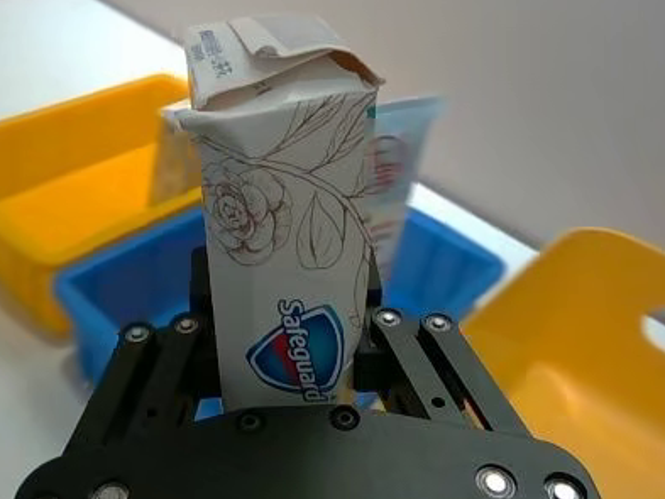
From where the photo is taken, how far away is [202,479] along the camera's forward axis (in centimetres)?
11.9

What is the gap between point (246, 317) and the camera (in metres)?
0.140

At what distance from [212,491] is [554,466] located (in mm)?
59

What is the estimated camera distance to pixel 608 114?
19.10 inches

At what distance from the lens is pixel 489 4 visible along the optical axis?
0.510 metres

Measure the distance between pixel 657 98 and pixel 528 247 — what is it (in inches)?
6.80

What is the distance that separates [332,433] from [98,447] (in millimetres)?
47

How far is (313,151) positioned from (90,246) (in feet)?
1.068

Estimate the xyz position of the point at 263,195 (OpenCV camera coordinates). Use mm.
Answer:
(-13, -10, 126)

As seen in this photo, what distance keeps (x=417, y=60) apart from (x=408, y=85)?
27 millimetres

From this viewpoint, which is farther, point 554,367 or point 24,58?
point 24,58

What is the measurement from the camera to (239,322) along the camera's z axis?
0.140 metres

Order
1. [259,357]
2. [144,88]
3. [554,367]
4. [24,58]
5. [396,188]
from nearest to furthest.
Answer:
1. [259,357]
2. [396,188]
3. [554,367]
4. [144,88]
5. [24,58]

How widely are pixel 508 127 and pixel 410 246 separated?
0.140 m

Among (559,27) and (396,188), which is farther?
(559,27)

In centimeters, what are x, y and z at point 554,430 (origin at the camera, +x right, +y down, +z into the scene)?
(13.7, 11.2, 44.3)

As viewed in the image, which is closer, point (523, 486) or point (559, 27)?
point (523, 486)

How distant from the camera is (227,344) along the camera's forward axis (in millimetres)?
143

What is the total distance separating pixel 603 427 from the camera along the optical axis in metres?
0.453

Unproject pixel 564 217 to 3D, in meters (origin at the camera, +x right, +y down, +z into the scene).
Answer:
(0.183, -0.027, 0.551)

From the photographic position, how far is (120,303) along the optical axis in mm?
417

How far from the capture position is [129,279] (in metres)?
0.419

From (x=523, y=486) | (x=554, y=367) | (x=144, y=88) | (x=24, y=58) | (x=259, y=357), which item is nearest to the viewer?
(x=523, y=486)
